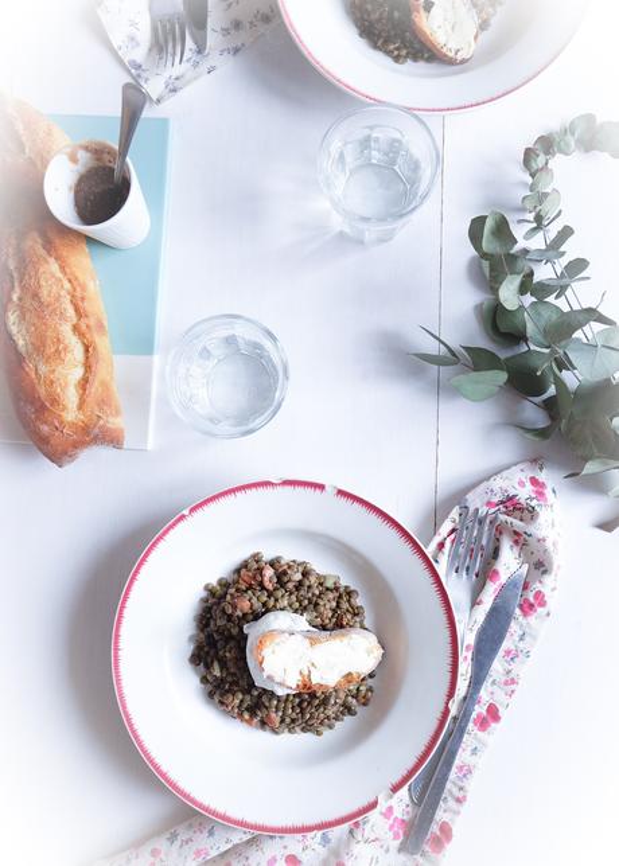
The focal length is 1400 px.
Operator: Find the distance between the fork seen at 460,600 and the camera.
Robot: 93.1 centimeters
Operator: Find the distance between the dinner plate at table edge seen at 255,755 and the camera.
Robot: 91.1 centimeters
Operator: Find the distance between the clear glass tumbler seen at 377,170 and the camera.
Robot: 95.2 centimeters
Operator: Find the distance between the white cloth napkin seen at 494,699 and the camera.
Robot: 92.8 centimeters
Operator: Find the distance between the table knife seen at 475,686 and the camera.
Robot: 92.2 centimeters
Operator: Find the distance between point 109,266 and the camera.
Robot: 93.9 centimeters
